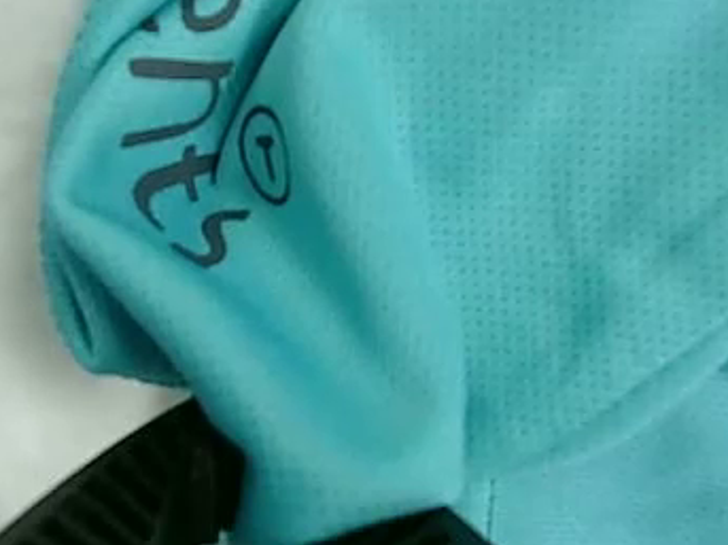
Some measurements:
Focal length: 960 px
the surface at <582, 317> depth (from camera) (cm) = 13.1
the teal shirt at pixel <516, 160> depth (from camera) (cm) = 12.8
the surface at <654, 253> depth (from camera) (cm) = 13.1
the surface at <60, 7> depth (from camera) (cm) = 13.7
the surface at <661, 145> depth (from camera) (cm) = 12.9
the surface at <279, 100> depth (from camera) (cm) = 12.1
